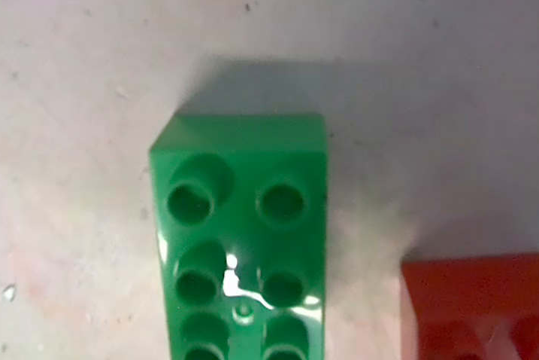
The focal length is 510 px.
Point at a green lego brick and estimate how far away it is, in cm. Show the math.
Location: (240, 171)
Edges: (158, 248), (325, 248)
Size in pixels = 325 - 158 = 167 px
Physical size ~ 3.0 cm
Distance from the camera = focal length * physical size / size in pixels = 510 * 3.0 / 167 = 9.2 cm
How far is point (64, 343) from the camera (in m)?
0.13
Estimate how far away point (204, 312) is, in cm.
10.0
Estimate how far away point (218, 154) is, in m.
0.09
